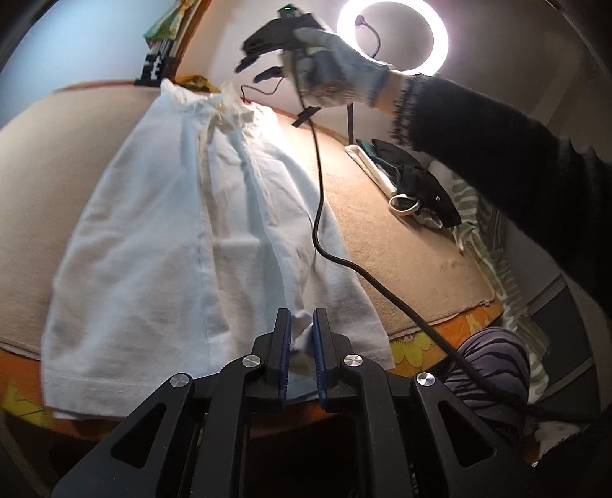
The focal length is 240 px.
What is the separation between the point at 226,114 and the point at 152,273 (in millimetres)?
301

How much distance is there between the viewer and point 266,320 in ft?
0.467

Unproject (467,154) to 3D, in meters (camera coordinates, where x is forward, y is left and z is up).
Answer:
(0.160, -0.150, 0.092)

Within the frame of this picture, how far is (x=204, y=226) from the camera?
0.164 meters

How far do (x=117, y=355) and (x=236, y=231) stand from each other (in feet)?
0.410

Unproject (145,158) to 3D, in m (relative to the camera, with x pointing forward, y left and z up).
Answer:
(0.180, 0.153, 0.096)

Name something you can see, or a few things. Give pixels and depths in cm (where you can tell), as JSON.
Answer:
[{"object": "dark knitted sleeve", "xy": [497, 153]}, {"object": "lit ring lamp", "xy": [391, 36]}, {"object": "white T-shirt", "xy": [183, 245], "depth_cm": 14.3}, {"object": "tan blanket", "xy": [402, 245], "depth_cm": 32.3}, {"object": "black cable", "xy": [321, 191]}]

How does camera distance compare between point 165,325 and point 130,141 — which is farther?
point 130,141

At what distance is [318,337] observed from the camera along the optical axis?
0.095 metres

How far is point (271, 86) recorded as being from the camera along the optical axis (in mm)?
496

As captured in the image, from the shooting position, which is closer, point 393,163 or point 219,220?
point 219,220

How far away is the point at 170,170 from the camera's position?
18.7 cm

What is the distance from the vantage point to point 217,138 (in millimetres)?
262

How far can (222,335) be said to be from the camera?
0.122 meters

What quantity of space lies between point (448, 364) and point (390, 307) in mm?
127

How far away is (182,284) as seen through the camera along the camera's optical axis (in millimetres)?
128

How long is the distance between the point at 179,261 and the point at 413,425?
0.146m
